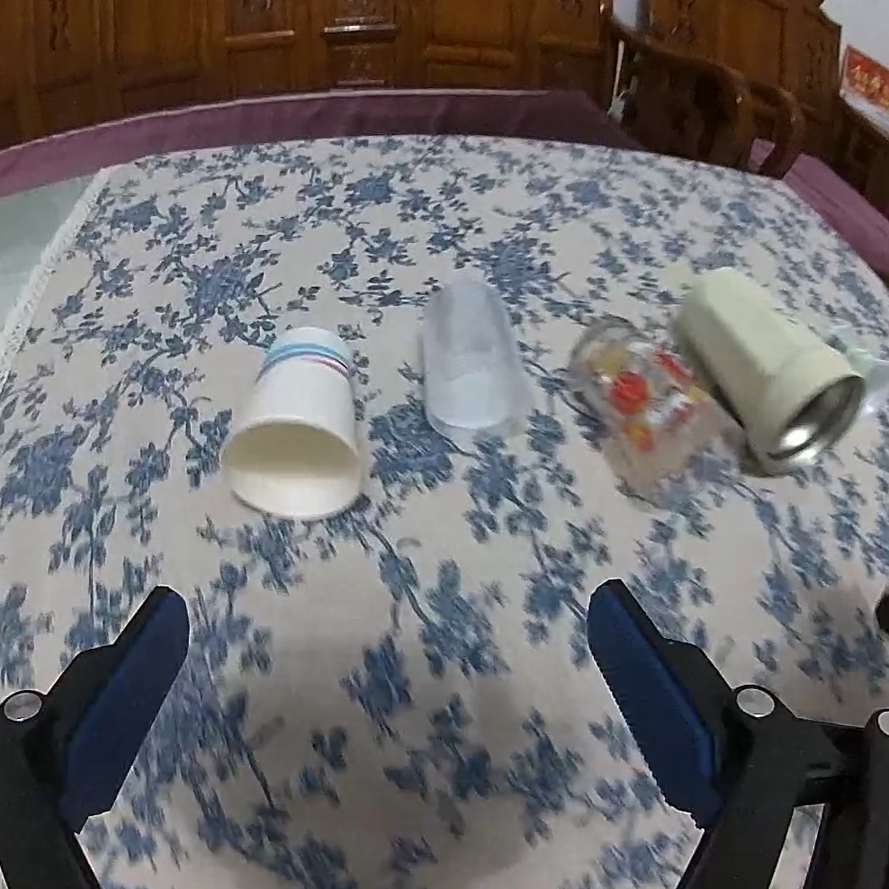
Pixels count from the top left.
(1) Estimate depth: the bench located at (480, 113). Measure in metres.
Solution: 0.954
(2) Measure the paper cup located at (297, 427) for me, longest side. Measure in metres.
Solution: 0.096
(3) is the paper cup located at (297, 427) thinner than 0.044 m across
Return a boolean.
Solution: false
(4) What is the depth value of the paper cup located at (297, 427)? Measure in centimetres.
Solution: 24.4
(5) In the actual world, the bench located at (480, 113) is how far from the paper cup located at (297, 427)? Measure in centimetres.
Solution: 98.4
